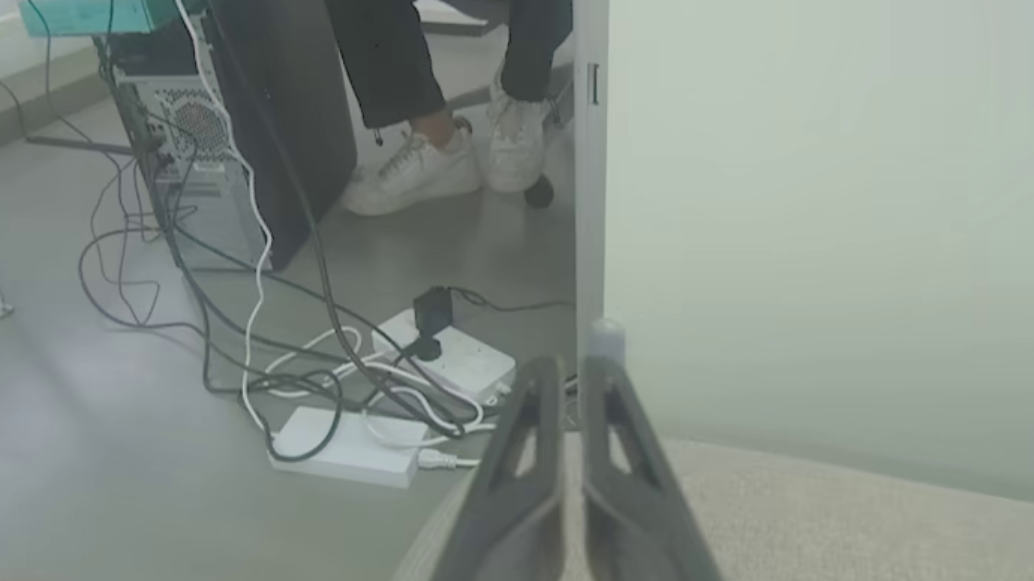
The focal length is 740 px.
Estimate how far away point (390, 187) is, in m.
1.54
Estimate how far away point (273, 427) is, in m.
0.99
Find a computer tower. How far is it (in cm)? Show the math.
Location: (274, 39)
Edges: (204, 11), (292, 256)
Size in the image = √((292 − 204)² + (256 − 11)²) = 260 px
Physical size ≈ 43.6 cm
Depth = focal length × physical size ÷ size in the image = 740 × 43.6 ÷ 260 = 124.1 cm
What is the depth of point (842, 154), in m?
0.60
